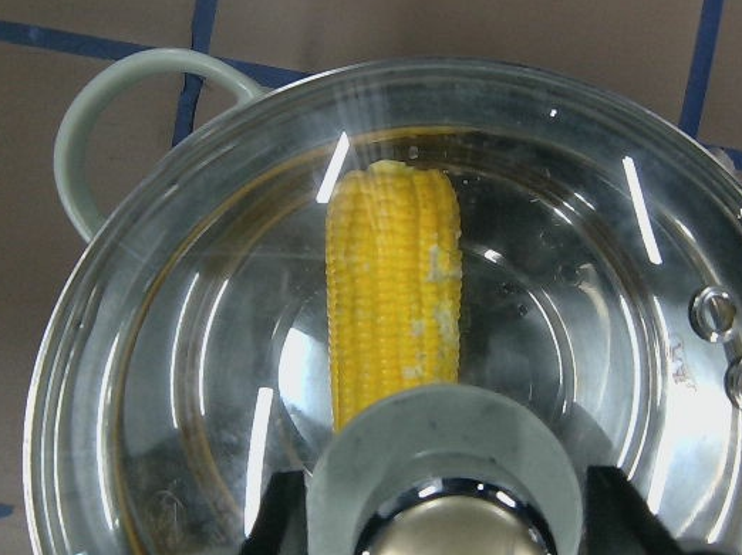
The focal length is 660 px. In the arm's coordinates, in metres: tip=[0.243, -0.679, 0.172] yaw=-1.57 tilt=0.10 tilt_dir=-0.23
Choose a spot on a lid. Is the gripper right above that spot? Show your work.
Lid: at (640, 308)
Spot straight below the gripper: (443, 497)
Gap right in the image ≈ 0.084 m
Gap up in the image ≈ 0.037 m
Image right, in the arm's axes = (cos(yaw), sin(yaw)) = (cos(-1.57), sin(-1.57)) = (0.001, -1.000)
Image up, in the arm's axes = (-sin(yaw), cos(yaw)) = (1.000, 0.001)
Move = gap right · image right + gap up · image up = 0.084 · (0.001, -1.000) + 0.037 · (1.000, 0.001) = (0.037, -0.084) m
Target = tip + move = (0.243, -0.679) + (0.037, -0.084) = (0.280, -0.763) m
Distance to move = √(0.037² + (-0.084)²) = 0.092 m
Lined up (within 0.02 m)? 0.092 ≥ 0.02, so no
